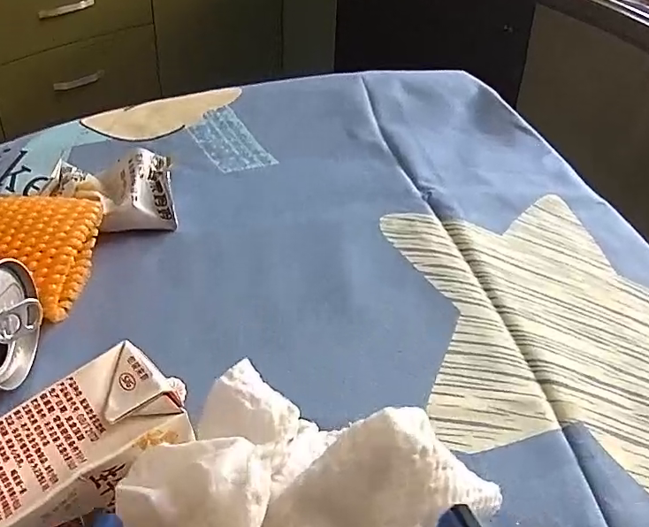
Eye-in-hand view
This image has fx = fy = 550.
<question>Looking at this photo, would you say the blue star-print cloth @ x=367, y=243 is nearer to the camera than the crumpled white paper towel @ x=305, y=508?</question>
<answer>no</answer>
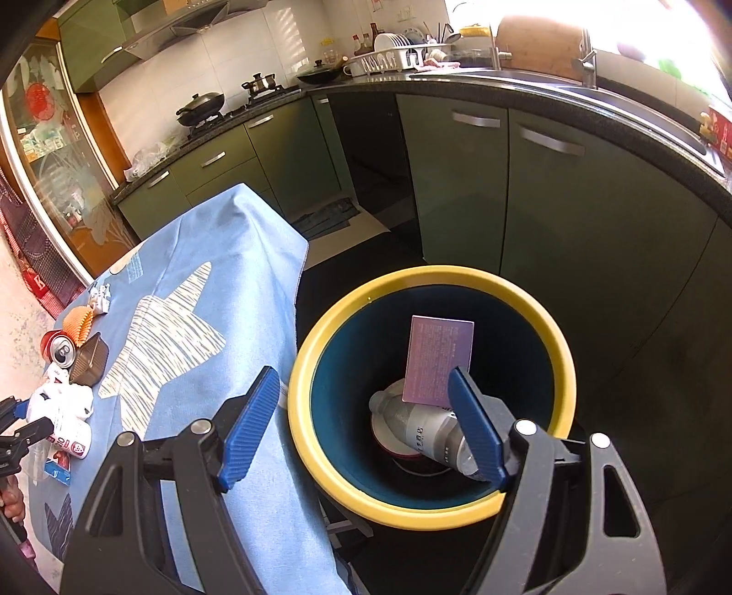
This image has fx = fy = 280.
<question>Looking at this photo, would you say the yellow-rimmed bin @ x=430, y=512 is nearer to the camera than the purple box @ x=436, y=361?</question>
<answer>yes</answer>
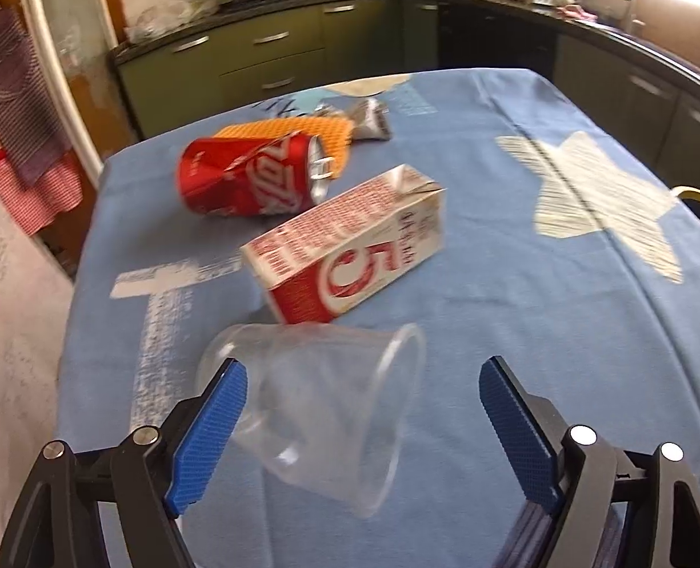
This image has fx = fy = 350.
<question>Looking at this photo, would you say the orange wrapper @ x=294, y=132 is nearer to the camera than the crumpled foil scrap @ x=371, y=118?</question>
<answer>yes</answer>
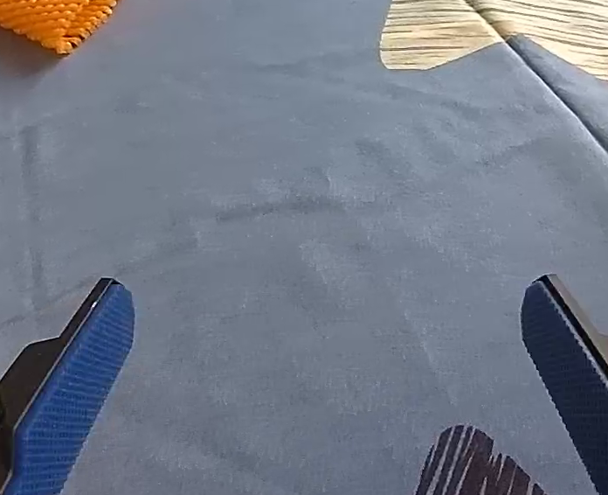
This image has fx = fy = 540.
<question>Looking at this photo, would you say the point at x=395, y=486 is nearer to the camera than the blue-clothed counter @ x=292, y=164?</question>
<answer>yes</answer>
